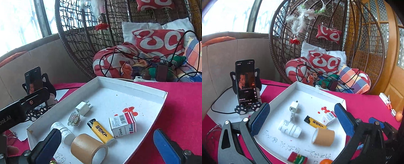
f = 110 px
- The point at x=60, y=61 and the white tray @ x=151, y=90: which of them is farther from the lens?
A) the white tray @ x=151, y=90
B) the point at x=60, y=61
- B
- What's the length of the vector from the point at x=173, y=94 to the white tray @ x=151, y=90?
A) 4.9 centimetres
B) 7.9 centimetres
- B
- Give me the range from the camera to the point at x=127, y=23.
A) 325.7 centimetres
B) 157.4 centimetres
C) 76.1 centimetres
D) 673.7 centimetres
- C
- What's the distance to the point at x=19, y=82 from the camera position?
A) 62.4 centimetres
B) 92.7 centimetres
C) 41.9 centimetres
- C
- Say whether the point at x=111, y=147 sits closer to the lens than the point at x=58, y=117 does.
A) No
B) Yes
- B
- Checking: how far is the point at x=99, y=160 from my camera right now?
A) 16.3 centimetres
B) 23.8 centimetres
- A
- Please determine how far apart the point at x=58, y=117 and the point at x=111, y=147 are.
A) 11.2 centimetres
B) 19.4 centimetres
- B
